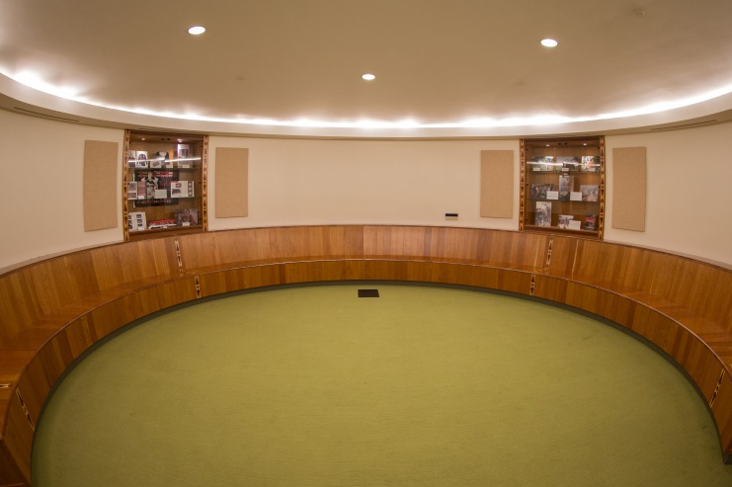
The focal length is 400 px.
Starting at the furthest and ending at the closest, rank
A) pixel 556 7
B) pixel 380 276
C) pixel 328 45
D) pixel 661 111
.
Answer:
pixel 380 276, pixel 661 111, pixel 328 45, pixel 556 7

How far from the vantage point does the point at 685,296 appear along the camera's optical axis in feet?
14.7

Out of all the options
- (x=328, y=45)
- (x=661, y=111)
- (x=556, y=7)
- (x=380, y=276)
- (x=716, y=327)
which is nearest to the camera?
(x=556, y=7)

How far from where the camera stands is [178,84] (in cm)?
423

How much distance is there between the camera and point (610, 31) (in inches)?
106

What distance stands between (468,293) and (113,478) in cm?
521

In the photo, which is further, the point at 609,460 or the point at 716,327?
the point at 716,327

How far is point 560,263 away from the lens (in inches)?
250

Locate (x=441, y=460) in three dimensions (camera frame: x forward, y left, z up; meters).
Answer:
(2.63, -0.49, -1.42)

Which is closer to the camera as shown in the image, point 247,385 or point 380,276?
point 247,385

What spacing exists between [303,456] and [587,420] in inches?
84.3

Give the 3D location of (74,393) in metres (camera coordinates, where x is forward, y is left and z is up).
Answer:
(3.52, 2.51, -1.29)

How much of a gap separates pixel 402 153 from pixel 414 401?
17.5ft

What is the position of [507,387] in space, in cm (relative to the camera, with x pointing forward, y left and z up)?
(356, -126, -128)

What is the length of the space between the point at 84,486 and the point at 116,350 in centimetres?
223

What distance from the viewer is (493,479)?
2.47 metres

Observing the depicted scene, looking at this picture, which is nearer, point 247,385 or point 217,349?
point 247,385

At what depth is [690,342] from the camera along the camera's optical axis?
3.64m

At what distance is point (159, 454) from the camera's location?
2.71m

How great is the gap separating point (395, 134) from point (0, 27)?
5.38 m

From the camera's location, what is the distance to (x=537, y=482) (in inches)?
95.8

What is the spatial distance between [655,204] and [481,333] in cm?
317

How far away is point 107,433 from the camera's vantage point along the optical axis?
2.96m
